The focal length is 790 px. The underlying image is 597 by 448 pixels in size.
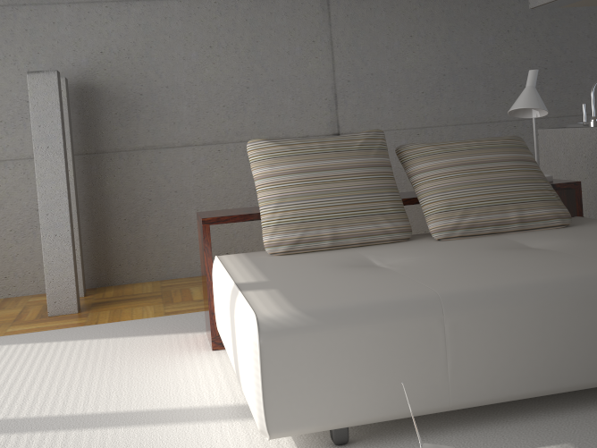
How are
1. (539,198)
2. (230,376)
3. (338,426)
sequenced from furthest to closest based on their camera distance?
(539,198), (230,376), (338,426)

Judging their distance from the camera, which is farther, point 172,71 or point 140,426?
point 172,71

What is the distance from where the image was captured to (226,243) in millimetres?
6705

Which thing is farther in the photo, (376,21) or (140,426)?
(376,21)

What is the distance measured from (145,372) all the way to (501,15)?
15.5 ft

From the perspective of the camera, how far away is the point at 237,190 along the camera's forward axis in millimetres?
6677

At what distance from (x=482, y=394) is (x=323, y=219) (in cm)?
141

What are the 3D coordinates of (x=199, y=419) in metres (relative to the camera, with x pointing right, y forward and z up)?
(-0.40, 3.31, -0.79)

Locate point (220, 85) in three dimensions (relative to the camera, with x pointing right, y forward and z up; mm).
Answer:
(-655, 6557, 1160)

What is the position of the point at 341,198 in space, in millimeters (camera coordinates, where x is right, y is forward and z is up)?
(225, 4097, 131)

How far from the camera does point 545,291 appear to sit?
294 cm

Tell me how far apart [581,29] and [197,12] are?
353cm

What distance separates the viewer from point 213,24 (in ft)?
21.3

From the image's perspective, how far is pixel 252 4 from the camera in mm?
6541

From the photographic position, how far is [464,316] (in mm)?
2869

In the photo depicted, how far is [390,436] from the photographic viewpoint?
2.96m

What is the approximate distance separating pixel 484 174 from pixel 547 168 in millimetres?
2112

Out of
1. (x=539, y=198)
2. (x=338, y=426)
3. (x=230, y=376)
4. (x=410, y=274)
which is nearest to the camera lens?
(x=338, y=426)

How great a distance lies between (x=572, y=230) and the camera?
409cm

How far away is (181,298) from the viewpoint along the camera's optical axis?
582 centimetres

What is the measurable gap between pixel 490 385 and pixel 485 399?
5cm

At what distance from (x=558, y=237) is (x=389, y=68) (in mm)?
3289

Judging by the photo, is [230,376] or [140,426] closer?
[140,426]
